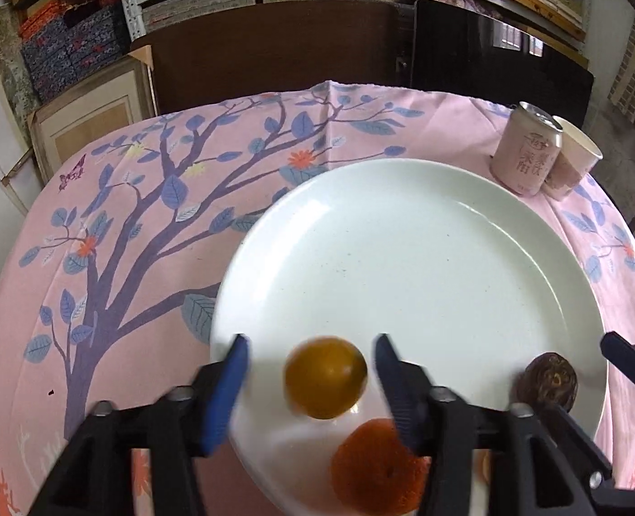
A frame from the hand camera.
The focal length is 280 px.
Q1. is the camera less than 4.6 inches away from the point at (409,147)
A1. No.

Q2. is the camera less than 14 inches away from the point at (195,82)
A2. No.

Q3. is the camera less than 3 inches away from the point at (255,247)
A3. No.

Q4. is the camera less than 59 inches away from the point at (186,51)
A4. Yes.

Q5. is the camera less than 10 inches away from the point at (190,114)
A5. No.

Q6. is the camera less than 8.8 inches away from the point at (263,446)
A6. Yes.

